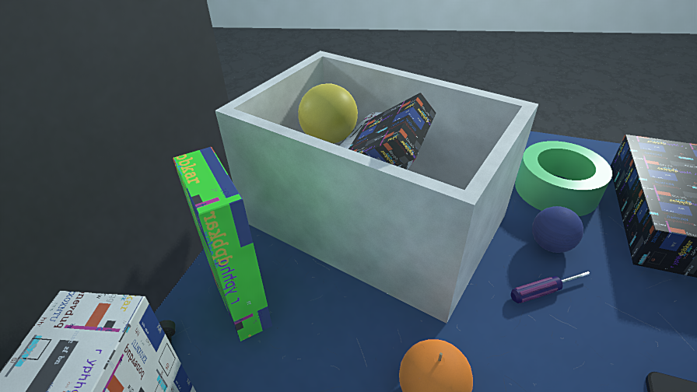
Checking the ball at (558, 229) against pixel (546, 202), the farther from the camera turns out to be pixel (546, 202).
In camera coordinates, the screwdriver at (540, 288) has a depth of 470 millimeters.
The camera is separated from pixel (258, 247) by 545 millimeters.
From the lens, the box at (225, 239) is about 354 millimeters away.
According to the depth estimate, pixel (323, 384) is 408 millimeters from the camera.
